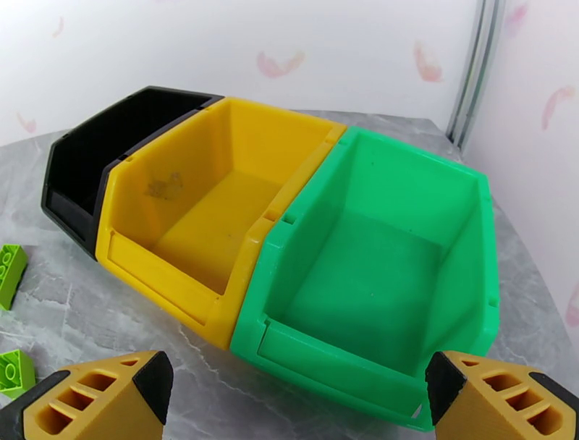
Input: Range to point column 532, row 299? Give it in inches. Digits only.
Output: 8.3
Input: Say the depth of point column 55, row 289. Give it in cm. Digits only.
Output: 18.8
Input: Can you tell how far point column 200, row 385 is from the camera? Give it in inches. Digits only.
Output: 6.3
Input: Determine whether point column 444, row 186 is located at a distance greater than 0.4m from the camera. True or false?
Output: false
